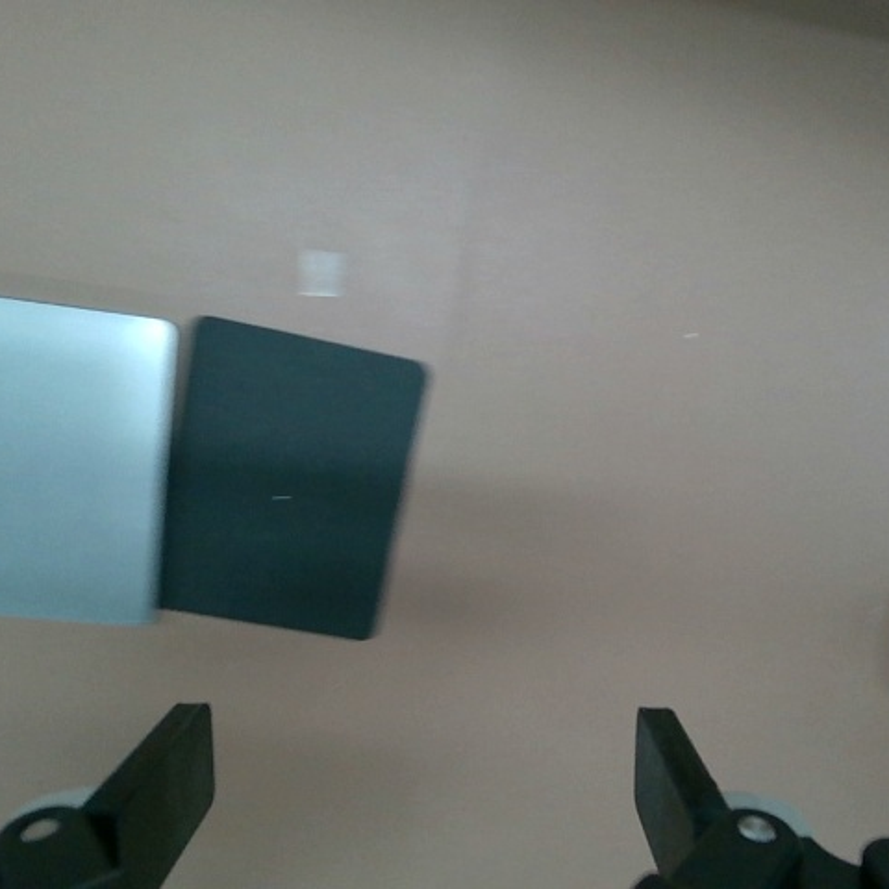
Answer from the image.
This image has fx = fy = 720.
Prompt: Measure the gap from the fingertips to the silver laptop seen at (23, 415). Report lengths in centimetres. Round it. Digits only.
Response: 42

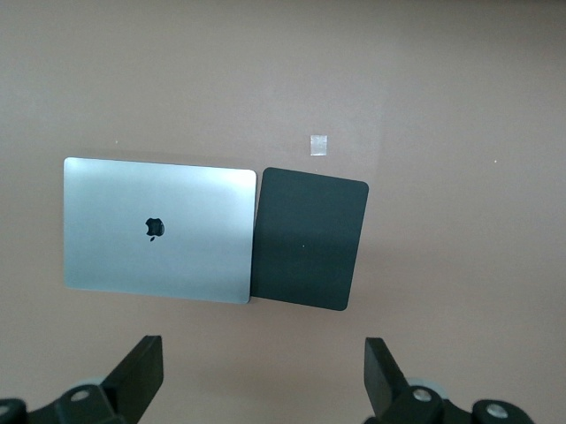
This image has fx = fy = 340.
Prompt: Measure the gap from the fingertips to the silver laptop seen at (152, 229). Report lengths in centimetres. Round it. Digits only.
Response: 42

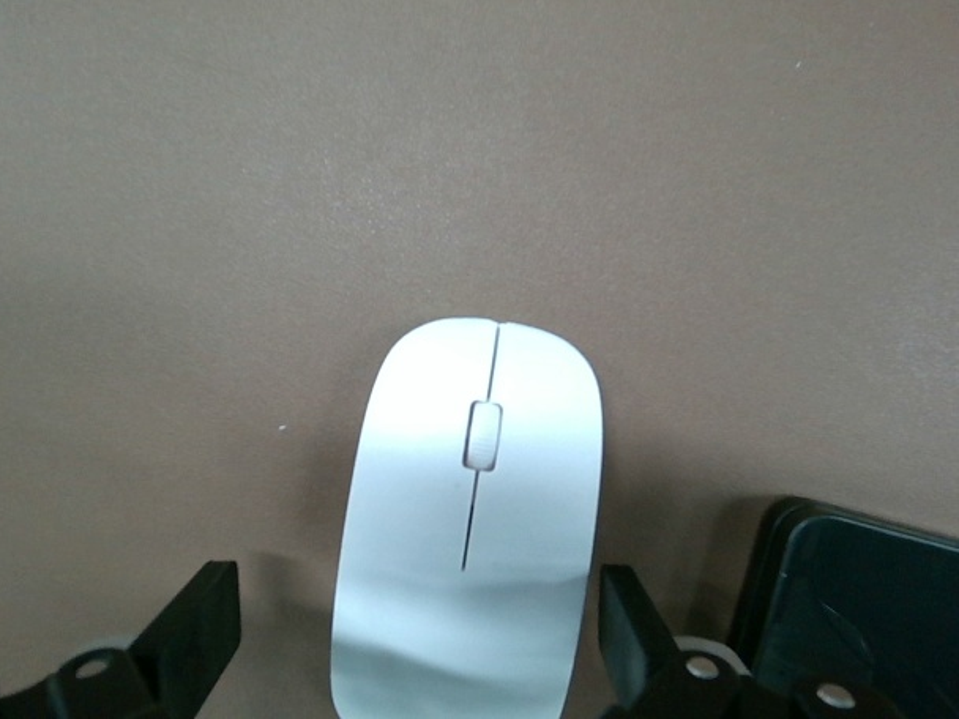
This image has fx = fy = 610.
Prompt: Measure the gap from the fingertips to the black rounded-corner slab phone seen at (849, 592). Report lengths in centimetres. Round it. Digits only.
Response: 11

